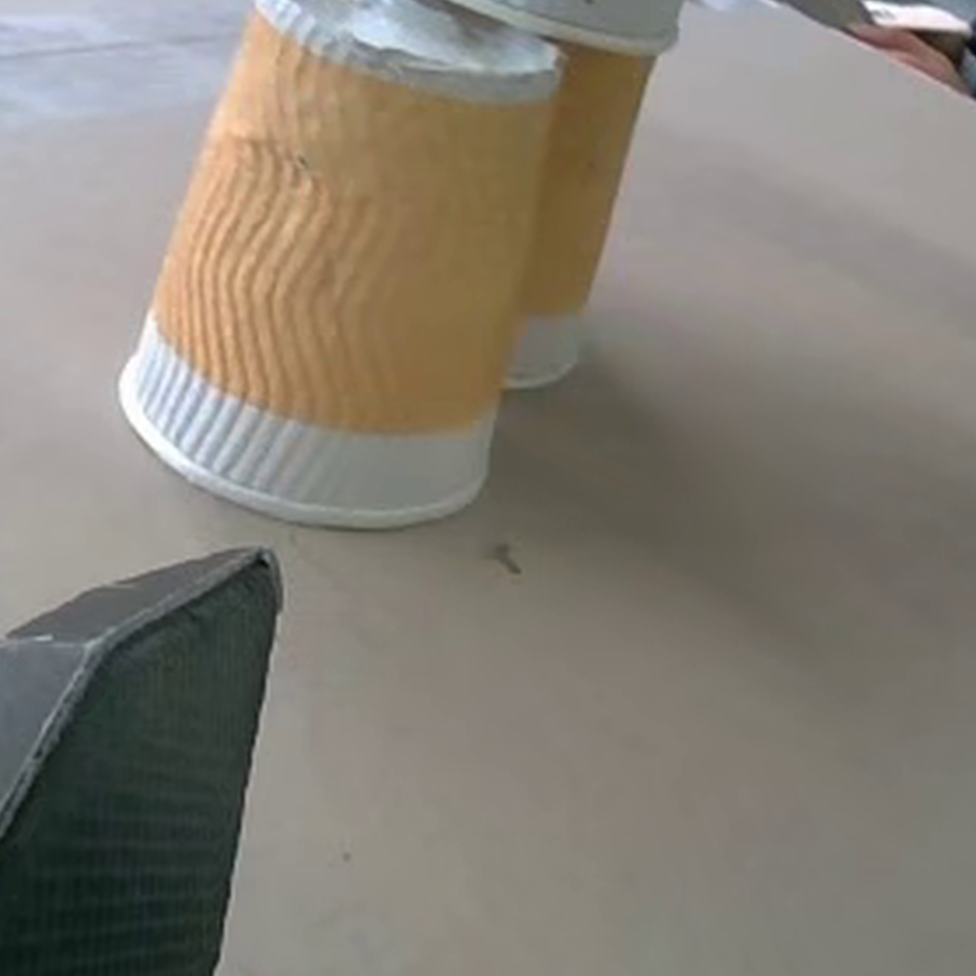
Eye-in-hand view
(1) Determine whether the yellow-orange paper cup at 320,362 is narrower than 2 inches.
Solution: no
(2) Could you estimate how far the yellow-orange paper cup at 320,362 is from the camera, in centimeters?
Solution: 23.9
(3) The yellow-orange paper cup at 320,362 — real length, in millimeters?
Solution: 93
